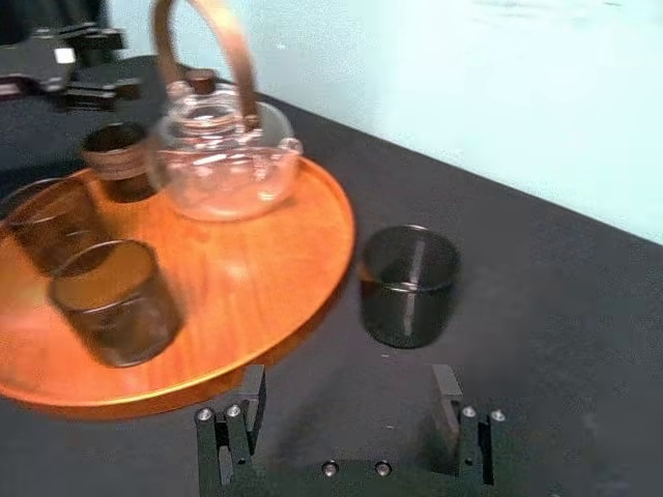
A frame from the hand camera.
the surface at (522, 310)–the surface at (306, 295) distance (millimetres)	164
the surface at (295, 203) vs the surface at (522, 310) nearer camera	surface at (522, 310)
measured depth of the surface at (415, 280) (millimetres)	323
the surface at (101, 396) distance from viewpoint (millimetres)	261
